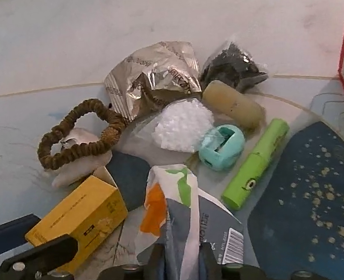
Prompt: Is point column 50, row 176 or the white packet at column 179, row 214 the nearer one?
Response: the white packet at column 179, row 214

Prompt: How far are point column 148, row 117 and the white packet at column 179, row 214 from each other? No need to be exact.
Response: 0.15 metres

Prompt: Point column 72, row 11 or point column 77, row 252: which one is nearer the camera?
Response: point column 77, row 252

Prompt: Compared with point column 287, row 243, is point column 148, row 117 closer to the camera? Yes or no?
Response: no

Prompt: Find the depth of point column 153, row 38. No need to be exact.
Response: 0.37 metres

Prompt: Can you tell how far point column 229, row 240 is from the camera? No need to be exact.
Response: 0.15 metres

